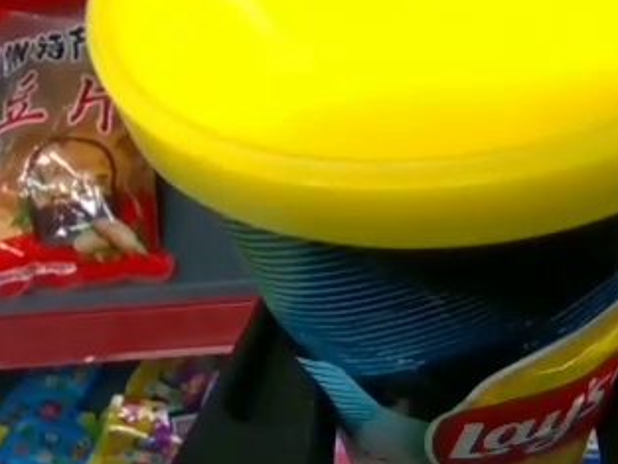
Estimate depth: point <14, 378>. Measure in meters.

0.934 meters

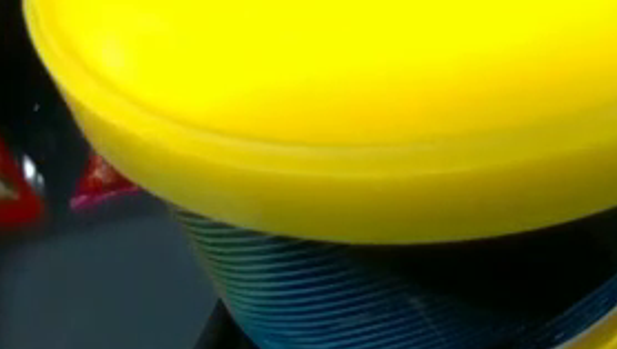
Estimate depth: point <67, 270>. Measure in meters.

0.474 meters

